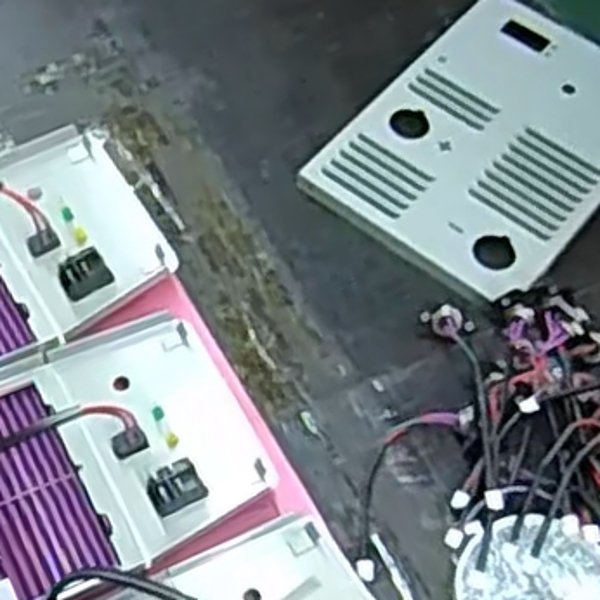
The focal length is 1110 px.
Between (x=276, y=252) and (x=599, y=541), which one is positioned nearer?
(x=599, y=541)

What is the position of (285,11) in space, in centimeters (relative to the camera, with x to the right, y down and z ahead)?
(-1.3, -24.1, 93.6)

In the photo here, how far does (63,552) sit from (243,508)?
0.108 meters

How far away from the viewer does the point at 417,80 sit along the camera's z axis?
0.879 metres

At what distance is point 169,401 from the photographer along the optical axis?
2.233ft

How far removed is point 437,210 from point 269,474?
0.840 feet

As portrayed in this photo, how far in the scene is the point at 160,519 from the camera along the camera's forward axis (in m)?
0.639

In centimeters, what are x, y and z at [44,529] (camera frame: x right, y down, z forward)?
(-15.1, 13.5, 64.0)

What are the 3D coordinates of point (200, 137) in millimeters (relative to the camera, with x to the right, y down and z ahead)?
(-76, -123, 842)

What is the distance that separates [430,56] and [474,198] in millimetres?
146

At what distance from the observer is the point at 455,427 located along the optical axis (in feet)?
2.323

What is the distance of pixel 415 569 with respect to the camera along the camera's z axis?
2.176 feet

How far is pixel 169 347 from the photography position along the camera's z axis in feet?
2.297

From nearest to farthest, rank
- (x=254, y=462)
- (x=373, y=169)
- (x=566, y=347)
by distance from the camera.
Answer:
(x=254, y=462)
(x=566, y=347)
(x=373, y=169)

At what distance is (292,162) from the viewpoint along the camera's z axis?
2.720 feet

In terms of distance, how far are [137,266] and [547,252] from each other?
0.290m

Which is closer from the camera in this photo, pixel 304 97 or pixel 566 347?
pixel 566 347

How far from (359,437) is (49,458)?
0.646ft

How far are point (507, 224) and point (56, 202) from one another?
319mm

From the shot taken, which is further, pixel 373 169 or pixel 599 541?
pixel 373 169

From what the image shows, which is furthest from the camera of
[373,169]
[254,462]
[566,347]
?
[373,169]

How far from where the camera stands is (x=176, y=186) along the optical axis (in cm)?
81.4

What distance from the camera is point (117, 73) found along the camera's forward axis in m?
0.868
